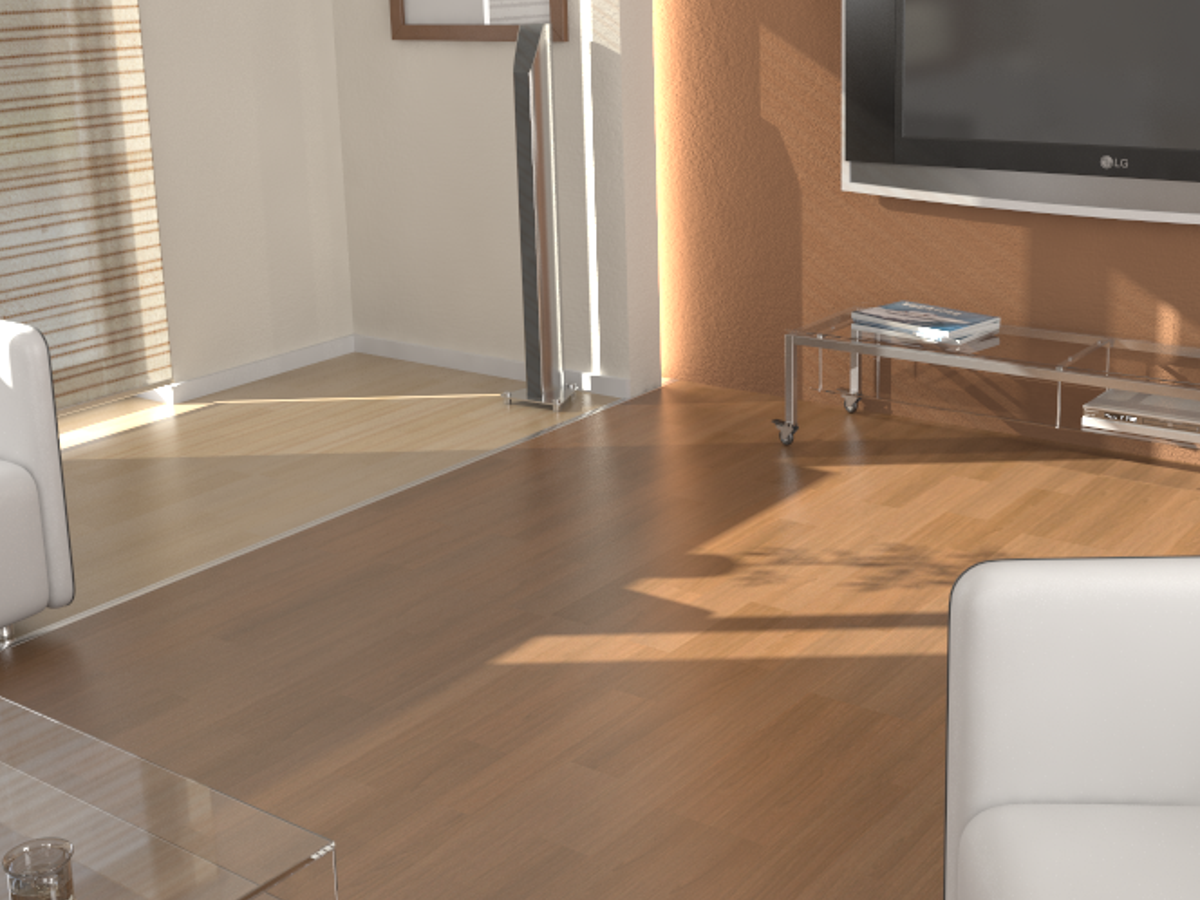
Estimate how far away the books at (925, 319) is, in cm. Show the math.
Opposite edges: (855, 310), (989, 333)
Physical span ≈ 37.0 cm
Span in the image = √((989 - 855)² + (333 - 310)²) = 136 px
Focal length ≈ 1600 px
Distance from the camera = focal length · physical span / span in the image = 1600 · 37.0 / 136 = 435.3 cm
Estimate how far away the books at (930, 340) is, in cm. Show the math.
Opposite edges: (851, 331), (996, 336)
Physical span ≈ 39.7 cm
Span in the image = √((996 - 851)² + (336 - 331)²) = 145 px
Distance from the camera = focal length · physical span / span in the image = 1600 · 39.7 / 145 = 438.1 cm
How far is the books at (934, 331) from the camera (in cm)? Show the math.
Opposite edges: (852, 331), (999, 329)
Physical span ≈ 39.9 cm
Span in the image = √((999 - 852)² + (331 - 329)²) = 147 px
Distance from the camera = focal length · physical span / span in the image = 1600 · 39.9 / 147 = 434.3 cm
